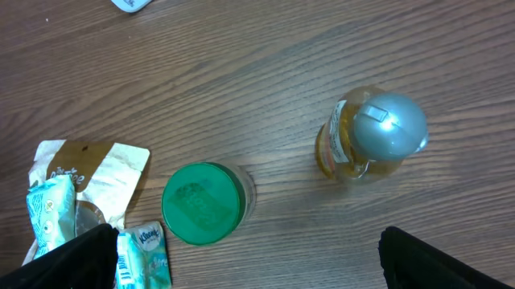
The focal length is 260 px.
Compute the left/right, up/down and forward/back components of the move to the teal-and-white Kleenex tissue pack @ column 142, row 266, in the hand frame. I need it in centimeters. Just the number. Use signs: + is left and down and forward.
(10.9, 13.9, 10.4)

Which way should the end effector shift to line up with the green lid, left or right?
left

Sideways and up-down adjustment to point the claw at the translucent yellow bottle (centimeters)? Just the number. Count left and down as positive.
(-5.2, -2.8)

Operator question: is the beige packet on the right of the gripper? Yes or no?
no

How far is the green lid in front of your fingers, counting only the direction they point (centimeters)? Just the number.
9.4

